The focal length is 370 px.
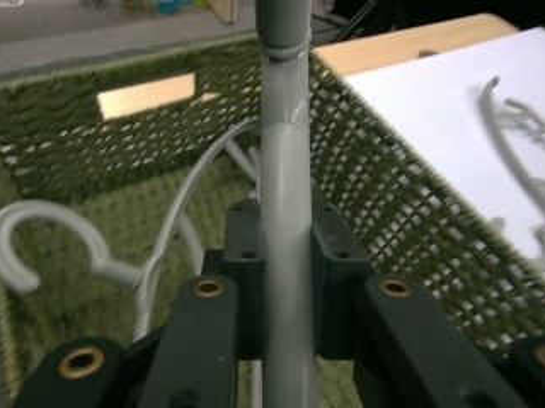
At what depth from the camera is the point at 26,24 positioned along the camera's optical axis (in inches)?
61.14

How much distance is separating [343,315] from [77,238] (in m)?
0.277

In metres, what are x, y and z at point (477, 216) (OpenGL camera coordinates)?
(0.123, -0.008, -0.230)

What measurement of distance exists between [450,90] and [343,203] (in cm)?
30.6

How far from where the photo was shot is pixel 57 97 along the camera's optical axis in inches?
9.90

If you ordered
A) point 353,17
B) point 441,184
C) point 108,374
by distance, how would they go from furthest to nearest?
point 353,17 > point 441,184 > point 108,374

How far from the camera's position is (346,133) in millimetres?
304

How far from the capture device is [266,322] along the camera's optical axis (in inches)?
3.41

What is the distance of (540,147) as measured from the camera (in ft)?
1.584

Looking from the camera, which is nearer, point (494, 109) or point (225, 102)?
point (225, 102)

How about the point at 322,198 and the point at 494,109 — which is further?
the point at 494,109

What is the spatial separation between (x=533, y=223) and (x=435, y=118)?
168 mm

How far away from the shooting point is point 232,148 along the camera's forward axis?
0.336 m

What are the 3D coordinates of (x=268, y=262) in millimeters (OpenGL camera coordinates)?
(-1, -14, -91)

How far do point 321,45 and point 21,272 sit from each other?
70.08 inches

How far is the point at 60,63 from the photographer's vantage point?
144.1 centimetres

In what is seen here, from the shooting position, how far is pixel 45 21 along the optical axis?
5.220ft
